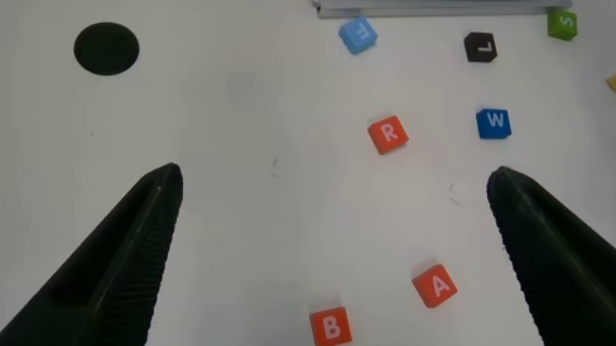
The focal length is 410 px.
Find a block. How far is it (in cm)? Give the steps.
Location: (328, 321)
Edges: (313, 331), (348, 323)
Apparent span = sqrt((348 - 313)^2 + (331 - 323)^2) = 36 px
Physical span: about 3.0 cm
Distance from the camera = focal length * physical span / apparent span = 410 * 3.0 / 36 = 34.2 cm
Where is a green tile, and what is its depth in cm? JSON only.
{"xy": [562, 18], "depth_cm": 49.4}
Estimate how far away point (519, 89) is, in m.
0.474
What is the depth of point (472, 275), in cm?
40.1
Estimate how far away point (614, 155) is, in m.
0.477
